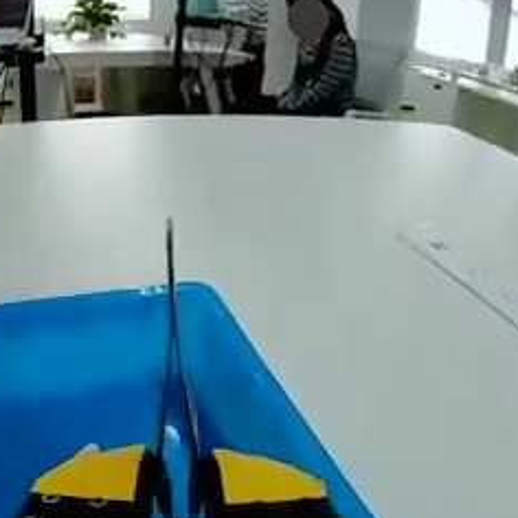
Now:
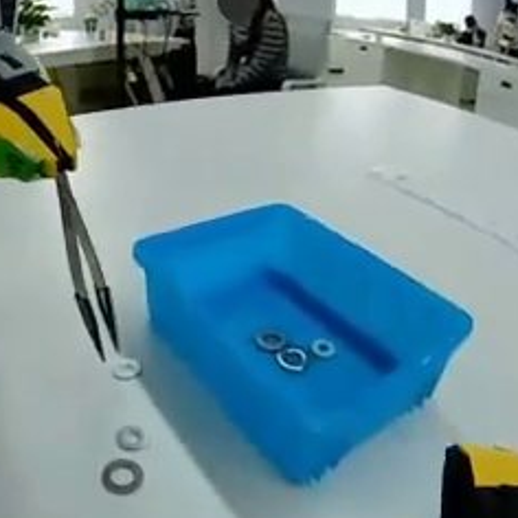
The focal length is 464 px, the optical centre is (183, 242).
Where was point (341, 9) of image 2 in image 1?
[419, 44]
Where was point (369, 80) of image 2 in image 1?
[438, 120]
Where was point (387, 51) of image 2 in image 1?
[461, 92]
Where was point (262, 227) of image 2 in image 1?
[160, 314]
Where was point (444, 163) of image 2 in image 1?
[498, 229]
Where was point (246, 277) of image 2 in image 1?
[131, 382]
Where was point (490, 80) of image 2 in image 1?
out of view
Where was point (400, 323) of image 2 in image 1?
out of view
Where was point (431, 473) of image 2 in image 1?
out of view
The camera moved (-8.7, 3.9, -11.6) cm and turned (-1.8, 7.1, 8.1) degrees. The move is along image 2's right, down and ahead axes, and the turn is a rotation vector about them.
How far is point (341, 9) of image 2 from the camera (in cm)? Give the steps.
In image 1: (419, 44)
Lens distortion: too large to triangulate
Depth: about 463.1 cm
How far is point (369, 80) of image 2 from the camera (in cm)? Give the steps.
In image 1: (438, 120)
Lens distortion: too large to triangulate
Depth: about 299.1 cm
